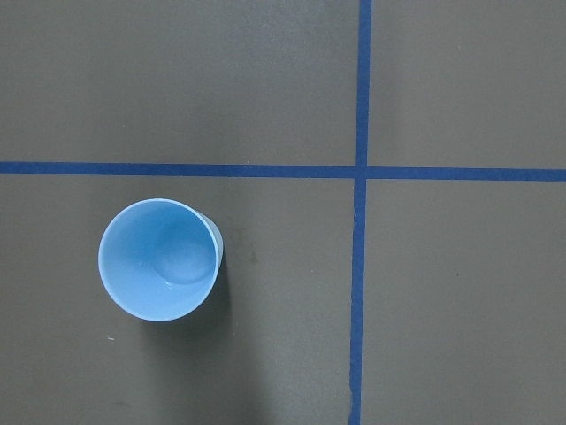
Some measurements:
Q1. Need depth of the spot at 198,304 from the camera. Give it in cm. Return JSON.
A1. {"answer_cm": 25.6}

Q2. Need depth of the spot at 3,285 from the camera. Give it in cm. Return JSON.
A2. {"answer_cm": 34.3}

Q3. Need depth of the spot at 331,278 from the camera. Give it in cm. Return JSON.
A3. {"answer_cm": 34.0}

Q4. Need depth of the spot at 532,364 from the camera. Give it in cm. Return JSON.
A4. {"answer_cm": 34.2}

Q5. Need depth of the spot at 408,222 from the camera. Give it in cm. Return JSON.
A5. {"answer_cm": 33.8}

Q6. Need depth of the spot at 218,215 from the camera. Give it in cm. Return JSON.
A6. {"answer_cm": 33.9}

